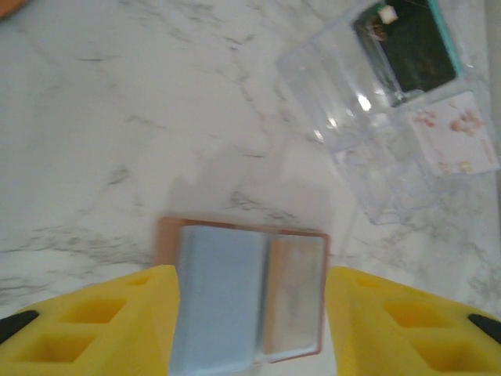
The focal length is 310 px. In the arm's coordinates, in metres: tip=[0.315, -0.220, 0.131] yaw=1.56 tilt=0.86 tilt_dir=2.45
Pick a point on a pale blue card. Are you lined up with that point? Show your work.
Pale blue card: at (216, 298)
Where the gripper would land if lowered straight down: (140, 250)
Offset right in the picture ~ 0.045 m
Offset up in the picture ~ -0.032 m
Picture right, in the arm's axes = (cos(yaw), sin(yaw)) = (cos(1.56), sin(1.56)) = (0.011, 1.000)
Picture up, in the arm's axes = (-sin(yaw), cos(yaw)) = (-1.000, 0.011)
Move = offset right * picture right + offset up * picture up = 0.045 * (0.011, 1.000) + (-0.032) * (-1.000, 0.011) = (0.032, 0.045) m
New position = tip + move = (0.315, -0.220) + (0.032, 0.045) = (0.347, -0.175) m
Distance to move = sqrt(0.032**2 + 0.045**2) = 0.055 m
Lined up (within 0.02 m)? 0.055 >= 0.02, so no
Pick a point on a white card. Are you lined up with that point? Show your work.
White card: at (458, 133)
Where the gripper would land if lowered straight down: (140, 250)
Offset right in the picture ~ 0.259 m
Offset up in the picture ~ 0.102 m
Picture right, in the arm's axes = (cos(yaw), sin(yaw)) = (cos(1.56), sin(1.56)) = (0.011, 1.000)
Picture up, in the arm's axes = (-sin(yaw), cos(yaw)) = (-1.000, 0.011)
Move = offset right * picture right + offset up * picture up = 0.259 * (0.011, 1.000) + 0.102 * (-1.000, 0.011) = (-0.099, 0.260) m
New position = tip + move = (0.315, -0.220) + (-0.099, 0.260) = (0.216, 0.040) m
Distance to move = sqrt((-0.099)**2 + 0.260**2) = 0.278 m
Lined up (within 0.02 m)? 0.278 >= 0.02, so no
